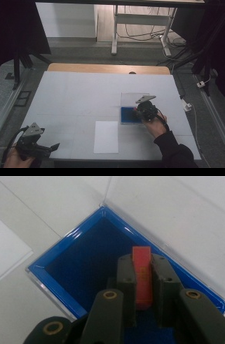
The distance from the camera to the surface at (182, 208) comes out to 17 centimetres.
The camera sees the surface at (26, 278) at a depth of 14 centimetres.
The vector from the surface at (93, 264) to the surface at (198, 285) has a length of 8 centimetres.
